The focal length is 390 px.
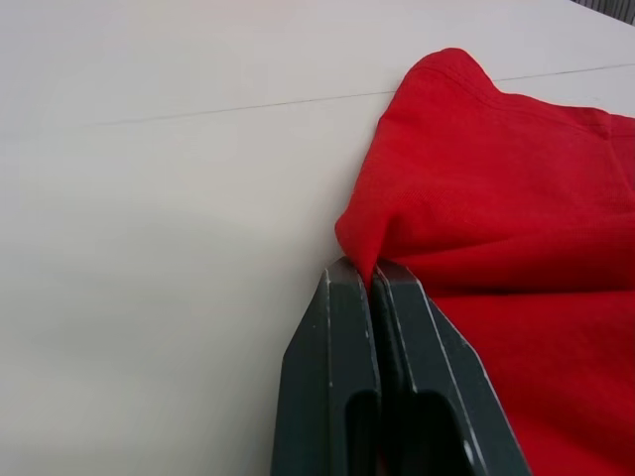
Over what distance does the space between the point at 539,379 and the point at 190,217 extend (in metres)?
0.096

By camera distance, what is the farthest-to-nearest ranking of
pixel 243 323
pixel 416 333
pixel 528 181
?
pixel 528 181 > pixel 243 323 > pixel 416 333

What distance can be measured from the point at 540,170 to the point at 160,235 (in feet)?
0.456

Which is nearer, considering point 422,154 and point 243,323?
point 243,323

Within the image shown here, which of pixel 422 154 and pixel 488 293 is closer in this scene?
pixel 488 293

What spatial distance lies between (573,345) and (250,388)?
0.070 m

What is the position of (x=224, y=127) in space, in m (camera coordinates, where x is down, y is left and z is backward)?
(-0.043, 0.036, -0.153)

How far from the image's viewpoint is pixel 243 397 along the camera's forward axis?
0.264ft

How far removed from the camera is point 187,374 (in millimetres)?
82

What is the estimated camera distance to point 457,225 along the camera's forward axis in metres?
0.101

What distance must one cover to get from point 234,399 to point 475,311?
56mm

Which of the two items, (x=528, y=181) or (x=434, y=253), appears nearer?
(x=434, y=253)

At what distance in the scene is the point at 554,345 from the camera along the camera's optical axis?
0.082m

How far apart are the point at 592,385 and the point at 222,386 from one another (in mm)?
76

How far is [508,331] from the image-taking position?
8.4 centimetres

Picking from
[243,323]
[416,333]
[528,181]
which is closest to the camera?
[416,333]

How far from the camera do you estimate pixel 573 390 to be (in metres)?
0.077

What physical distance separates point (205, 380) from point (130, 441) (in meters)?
0.017

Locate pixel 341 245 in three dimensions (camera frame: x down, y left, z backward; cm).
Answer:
(0.2, -0.6, -10.2)

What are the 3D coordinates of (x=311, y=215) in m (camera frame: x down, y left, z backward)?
(-0.006, 0.002, -0.114)

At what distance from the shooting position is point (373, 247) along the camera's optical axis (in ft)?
0.300

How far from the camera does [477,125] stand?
166 mm

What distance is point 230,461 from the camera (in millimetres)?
73
